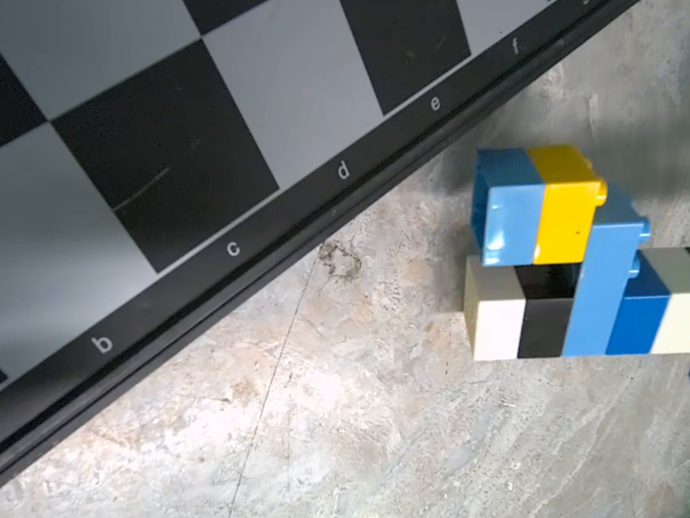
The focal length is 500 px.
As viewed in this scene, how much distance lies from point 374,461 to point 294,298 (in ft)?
0.295

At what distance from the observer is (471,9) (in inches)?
6.44

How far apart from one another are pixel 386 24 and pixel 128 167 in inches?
3.24

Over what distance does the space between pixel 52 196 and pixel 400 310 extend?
0.145 meters

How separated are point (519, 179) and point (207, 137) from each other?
0.112 meters

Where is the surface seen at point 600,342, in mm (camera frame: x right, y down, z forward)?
(110, 34, 208)

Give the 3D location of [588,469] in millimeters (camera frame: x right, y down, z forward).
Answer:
(168, 136, 328)

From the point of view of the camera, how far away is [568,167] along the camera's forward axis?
18.9cm

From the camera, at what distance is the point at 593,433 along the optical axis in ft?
1.060

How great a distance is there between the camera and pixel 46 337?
0.121m

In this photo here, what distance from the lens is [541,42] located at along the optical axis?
18.1 centimetres

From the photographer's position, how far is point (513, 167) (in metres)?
0.192

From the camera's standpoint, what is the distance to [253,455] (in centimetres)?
19.9

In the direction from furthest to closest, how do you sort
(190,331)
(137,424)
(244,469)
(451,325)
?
1. (451,325)
2. (244,469)
3. (137,424)
4. (190,331)

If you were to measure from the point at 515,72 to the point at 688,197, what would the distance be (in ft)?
0.748

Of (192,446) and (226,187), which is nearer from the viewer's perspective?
(226,187)

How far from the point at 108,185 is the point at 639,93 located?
0.282 metres

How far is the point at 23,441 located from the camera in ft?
0.396

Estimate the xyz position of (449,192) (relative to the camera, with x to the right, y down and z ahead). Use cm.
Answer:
(4.7, -2.7, 22.4)

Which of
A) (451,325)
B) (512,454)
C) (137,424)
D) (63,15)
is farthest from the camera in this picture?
(512,454)

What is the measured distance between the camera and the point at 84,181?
11.9cm

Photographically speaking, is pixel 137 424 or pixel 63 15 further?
pixel 137 424

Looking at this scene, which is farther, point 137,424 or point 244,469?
point 244,469
